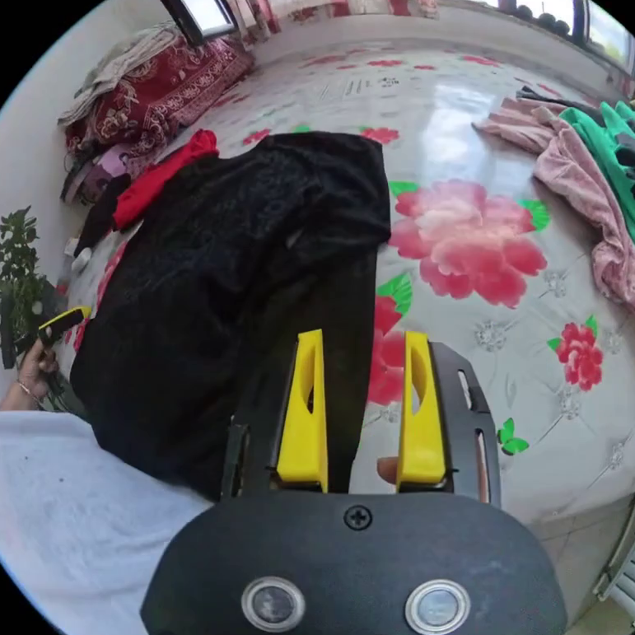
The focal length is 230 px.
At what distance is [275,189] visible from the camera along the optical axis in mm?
355

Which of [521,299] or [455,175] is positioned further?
[455,175]

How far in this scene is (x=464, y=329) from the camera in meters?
0.20

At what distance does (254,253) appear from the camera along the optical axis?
11.08 inches

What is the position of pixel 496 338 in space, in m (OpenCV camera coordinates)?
(0.176, 0.018, 0.184)

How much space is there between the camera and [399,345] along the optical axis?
8.42 inches

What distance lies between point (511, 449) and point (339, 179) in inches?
15.59

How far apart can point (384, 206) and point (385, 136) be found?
0.21 m

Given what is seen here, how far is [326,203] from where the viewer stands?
11.74 inches

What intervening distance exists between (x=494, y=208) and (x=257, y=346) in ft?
1.14

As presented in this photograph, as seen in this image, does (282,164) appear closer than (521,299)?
No

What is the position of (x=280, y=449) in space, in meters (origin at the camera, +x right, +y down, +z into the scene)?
(-0.013, 0.040, 0.064)

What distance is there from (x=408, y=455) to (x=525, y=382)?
0.666 ft

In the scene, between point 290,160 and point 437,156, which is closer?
point 437,156

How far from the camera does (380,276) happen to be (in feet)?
0.81

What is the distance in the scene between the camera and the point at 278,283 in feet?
0.90

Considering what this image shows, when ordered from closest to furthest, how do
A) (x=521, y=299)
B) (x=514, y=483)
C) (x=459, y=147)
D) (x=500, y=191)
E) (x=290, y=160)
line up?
(x=514, y=483), (x=521, y=299), (x=500, y=191), (x=459, y=147), (x=290, y=160)

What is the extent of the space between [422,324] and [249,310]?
20.1cm

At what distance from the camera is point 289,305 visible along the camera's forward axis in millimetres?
264

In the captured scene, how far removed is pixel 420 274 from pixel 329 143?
0.31m

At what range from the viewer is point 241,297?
0.925 ft

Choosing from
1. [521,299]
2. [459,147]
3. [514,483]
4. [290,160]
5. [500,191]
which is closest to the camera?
[514,483]

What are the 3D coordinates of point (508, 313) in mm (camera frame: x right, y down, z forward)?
(196, -9, 187)
